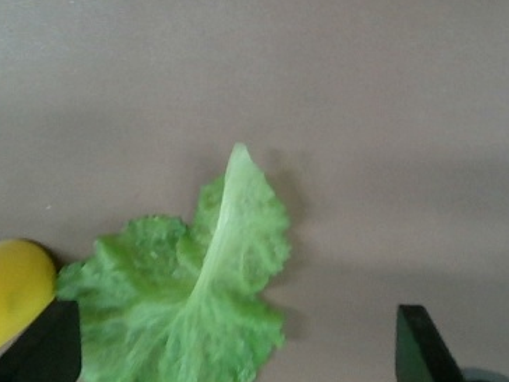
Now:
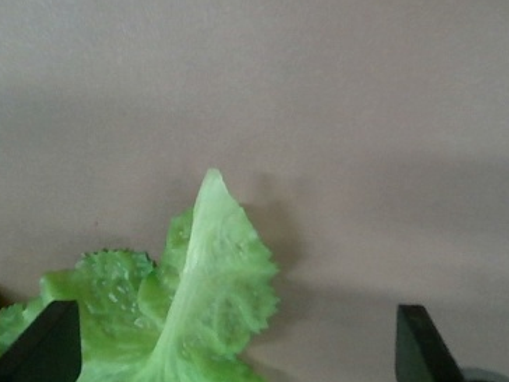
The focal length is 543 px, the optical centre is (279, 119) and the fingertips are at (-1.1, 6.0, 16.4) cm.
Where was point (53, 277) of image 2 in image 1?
[104, 240]
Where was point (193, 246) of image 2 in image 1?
[225, 205]
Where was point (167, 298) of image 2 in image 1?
[200, 251]
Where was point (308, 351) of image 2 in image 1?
[316, 292]
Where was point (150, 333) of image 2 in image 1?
[186, 281]
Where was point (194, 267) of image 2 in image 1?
[225, 221]
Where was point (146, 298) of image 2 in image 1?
[183, 251]
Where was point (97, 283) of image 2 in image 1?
[140, 244]
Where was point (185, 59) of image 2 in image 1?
[207, 58]
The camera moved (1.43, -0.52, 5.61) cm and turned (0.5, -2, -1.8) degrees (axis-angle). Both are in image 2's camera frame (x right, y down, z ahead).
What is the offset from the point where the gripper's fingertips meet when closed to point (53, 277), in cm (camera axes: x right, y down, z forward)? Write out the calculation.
In image 1: (104, 240)
Lens distortion: small
Without the rotation = (104, 240) rotated by (-0.5, 2, 1.8) degrees = (121, 238)
Parallax in x = 121 - 53 = 68 px
Pixels from centre = 121 - 279 = -158 px
Depth = (focal length * move right - pixels from centre * move ahead) / parallax = (543 * 1.43 - (-158) * 5.61) / 68 = (776.49 - (-886.38)) / 68 = 1662.87 / 68 = 24.5 cm
Right of the camera = (x - centre x) * depth / focal length = (53 - 279) * 24.5 / 543 = -10.2 cm
Down from the camera = (y - centre y) * depth / focal length = (277 - 119) * 24.5 / 543 = 7.1 cm
Offset = (right, down, depth) - fingertips = (-10.2, 7.1, 24.5) - (-1.1, 6.0, 16.4) = (-9.1, 1.1, 8.1) cm
Would the fingertips close on that exact spot? no
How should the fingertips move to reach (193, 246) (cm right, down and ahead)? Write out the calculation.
In image 1: (225, 205)
Lens distortion: small
Without the rotation = (225, 205) rotated by (-0.5, 2, 1.8) degrees = (241, 208)
Parallax in x = 241 - 193 = 48 px
Pixels from centre = 241 - 279 = -38 px
Depth = (focal length * move right - pixels from centre * move ahead) / parallax = (543 * 1.43 - (-38) * 5.61) / 48 = (776.49 - (-213.18)) / 48 = 989.67 / 48 = 20.6 cm
Right of the camera = (x - centre x) * depth / focal length = (193 - 279) * 20.6 / 543 = -3.3 cm
Down from the camera = (y - centre y) * depth / focal length = (246 - 119) * 20.6 / 543 = 4.8 cm
Offset = (right, down, depth) - fingertips = (-3.3, 4.8, 20.6) - (-1.1, 6.0, 16.4) = (-2.2, -1.2, 4.2) cm
Would the fingertips close on that exact spot? no
